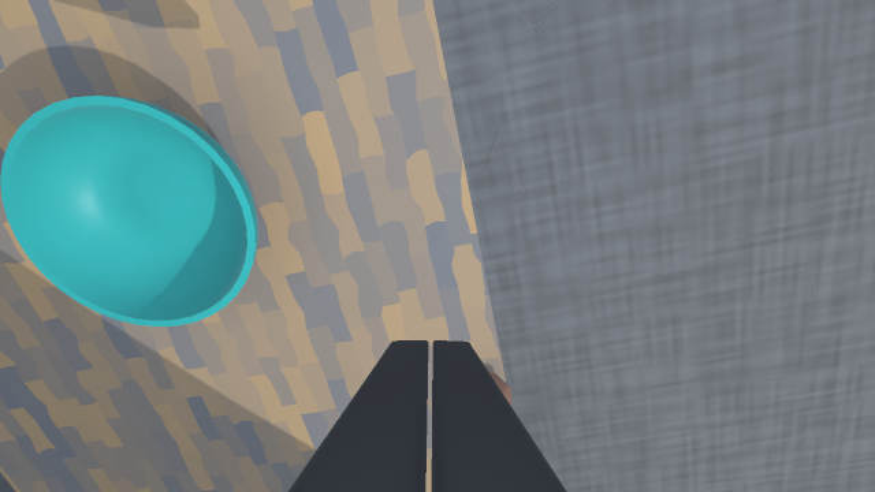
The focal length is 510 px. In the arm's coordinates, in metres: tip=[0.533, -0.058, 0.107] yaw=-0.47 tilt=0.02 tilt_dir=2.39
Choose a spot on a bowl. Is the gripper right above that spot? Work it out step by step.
Bowl: at (130, 209)
Where the gripper would land: (440, 165)
Offset right in the image ≈ -0.132 m
Offset up in the image ≈ -0.021 m
Image right, in the arm's axes = (cos(yaw), sin(yaw)) = (cos(-0.47), sin(-0.47)) = (0.892, -0.453)
Image up, in the arm's axes = (-sin(yaw), cos(yaw)) = (0.453, 0.892)
Move = offset right · image right + offset up · image up = -0.132 · (0.892, -0.453) + (-0.021) · (0.453, 0.892) = (-0.127, 0.041) m
Goal = tip + move = (0.533, -0.058) + (-0.127, 0.041) = (0.406, -0.017) m
Distance to move = √((-0.127)² + 0.041²) = 0.133 m
Lined up (within 0.02 m)? 0.133 ≥ 0.02, so no
